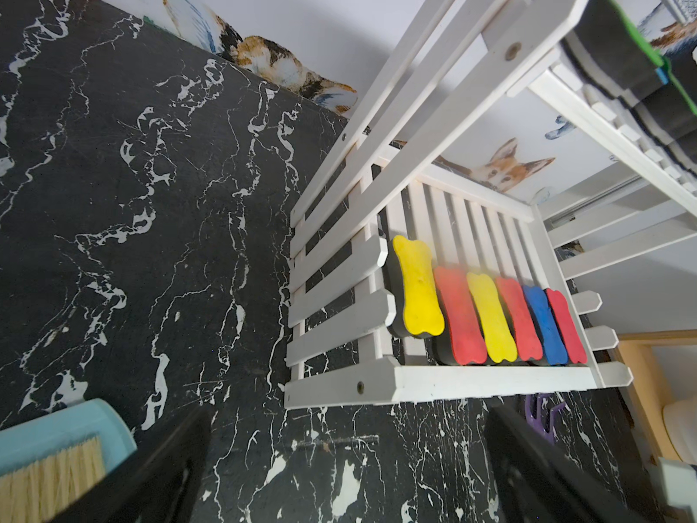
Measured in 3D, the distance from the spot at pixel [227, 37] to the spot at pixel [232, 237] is 293 mm.
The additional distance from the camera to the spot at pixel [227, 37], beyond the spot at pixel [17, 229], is 179 mm.
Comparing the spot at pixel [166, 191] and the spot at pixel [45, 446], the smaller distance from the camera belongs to the spot at pixel [45, 446].
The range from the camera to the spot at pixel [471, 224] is 330 mm.
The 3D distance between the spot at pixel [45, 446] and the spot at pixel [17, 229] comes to 156 mm.
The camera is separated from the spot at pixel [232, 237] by 317 mm.
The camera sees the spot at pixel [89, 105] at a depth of 293 mm.
